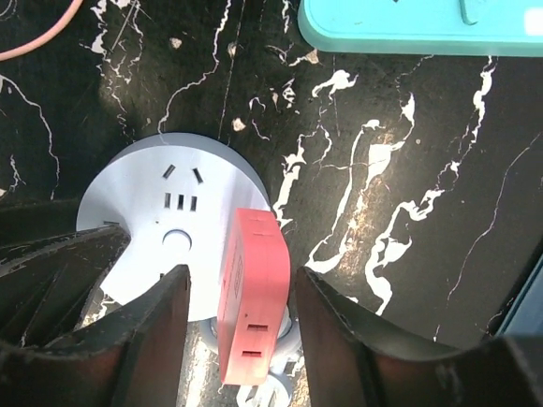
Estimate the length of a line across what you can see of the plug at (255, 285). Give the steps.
Physical size ≈ 7.2 cm
Opposite edges: (242, 385), (265, 211)
Size in the image = √((265 − 242)² + (385 − 211)²) = 176 px
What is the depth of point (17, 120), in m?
0.185
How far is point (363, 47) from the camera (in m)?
0.159
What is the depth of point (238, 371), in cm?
14.4
